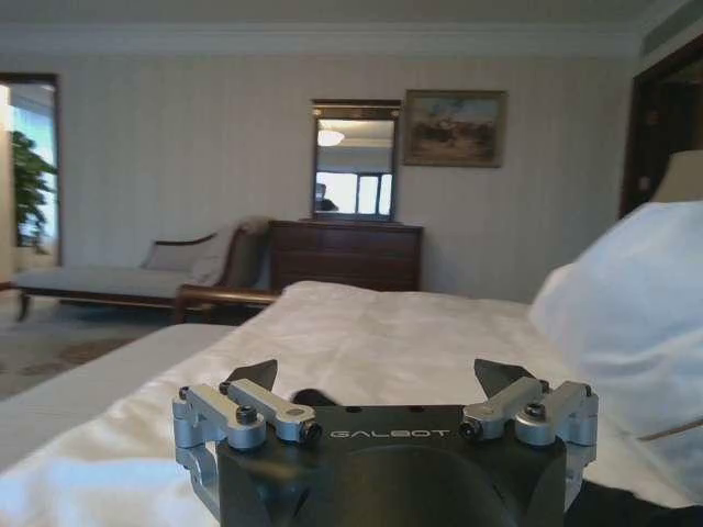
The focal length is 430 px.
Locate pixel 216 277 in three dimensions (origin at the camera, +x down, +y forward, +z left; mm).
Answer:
(58, 3080, 974)

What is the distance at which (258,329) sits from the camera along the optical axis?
42.49 inches

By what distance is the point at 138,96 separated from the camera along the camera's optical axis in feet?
12.243

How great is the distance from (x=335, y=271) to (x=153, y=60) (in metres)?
2.446

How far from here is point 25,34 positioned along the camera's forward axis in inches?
148.85

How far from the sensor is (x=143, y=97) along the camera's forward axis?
372.8 cm

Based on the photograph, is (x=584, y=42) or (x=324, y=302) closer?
(x=324, y=302)

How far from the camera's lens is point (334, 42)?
3.530m

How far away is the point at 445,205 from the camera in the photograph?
3575 mm

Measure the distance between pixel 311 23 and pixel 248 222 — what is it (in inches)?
69.15

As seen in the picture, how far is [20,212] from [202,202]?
252.9 cm

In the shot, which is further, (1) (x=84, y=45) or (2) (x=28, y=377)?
(1) (x=84, y=45)

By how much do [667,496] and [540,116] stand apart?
11.516 ft

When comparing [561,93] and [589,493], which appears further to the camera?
[561,93]

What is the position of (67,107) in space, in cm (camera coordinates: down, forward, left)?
(-143.9, 381.0, 254.1)

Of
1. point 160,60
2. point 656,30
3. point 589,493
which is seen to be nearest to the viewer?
point 589,493

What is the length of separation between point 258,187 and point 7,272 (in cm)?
291.2

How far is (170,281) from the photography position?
3.207 meters

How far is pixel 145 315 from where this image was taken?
3627 mm

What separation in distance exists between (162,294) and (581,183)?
332.3 cm

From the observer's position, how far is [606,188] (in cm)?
342.7

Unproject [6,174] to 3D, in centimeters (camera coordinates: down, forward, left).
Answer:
(-95.7, 431.9, 349.8)

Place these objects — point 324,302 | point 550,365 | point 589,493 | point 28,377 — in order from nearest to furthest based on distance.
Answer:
1. point 589,493
2. point 550,365
3. point 324,302
4. point 28,377
